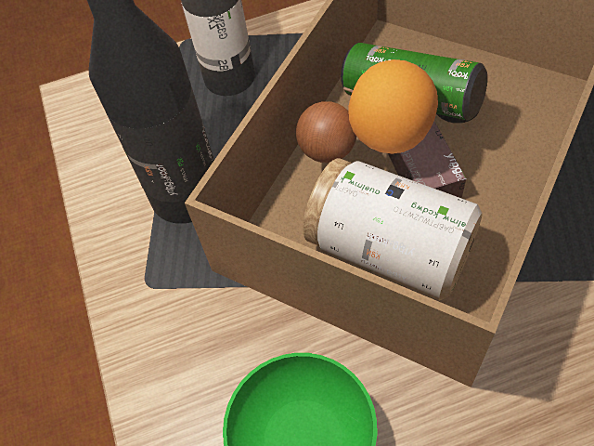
1. Distance of the spot at (x=524, y=80) from the lens? (Unit: mm) Digits only.
740
2. Depth of the spot at (x=419, y=368) from the viewer? (Unit: mm) Digits only.
585
3. How far does the ball seen at (x=325, y=132) sit from the spot at (x=290, y=229)? (Unit: mm) Digits only.
112
4. what is distance of the spot at (x=560, y=85) to the camera
(Unit: mm) Digits only.
733
5. How much extra distance from the camera does the spot at (x=290, y=229) have compared with the spot at (x=402, y=326)? (Unit: mm) Digits only.
127
6. What is the distance between the camera and the ball seen at (x=325, y=132)? (Unit: mm) Digits only.
601
7. Along the viewing direction, how far away is the jar seen at (x=392, y=226)? (Unit: mm) Digits only.
560
8. From the camera, how far is the spot at (x=332, y=373)? (Unit: mm) Digits only.
558
